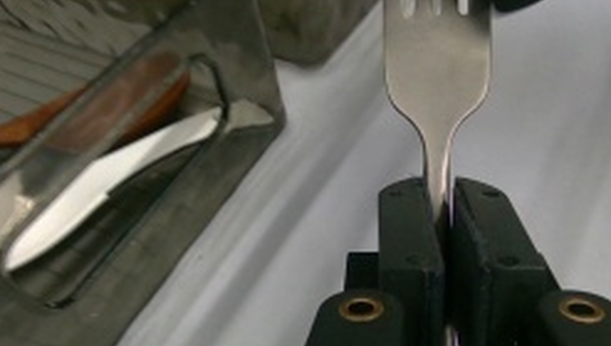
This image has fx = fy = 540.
Looking at this photo, is the metal fork at x=436, y=53 or the spot at x=199, y=112 farther from where the picture was taken? the spot at x=199, y=112
Camera distance of the spot at x=359, y=147 in centimetres? ~21.9 cm
Is the distance from the camera to the spot at x=434, y=194 smaller than the distance from the camera to the spot at x=562, y=144? Answer yes or no. yes
Farther one, the spot at x=332, y=75 or the spot at x=275, y=196? the spot at x=332, y=75
Checking: how far is the spot at x=268, y=129 from my camera right now in centimetres? ~22.0 cm
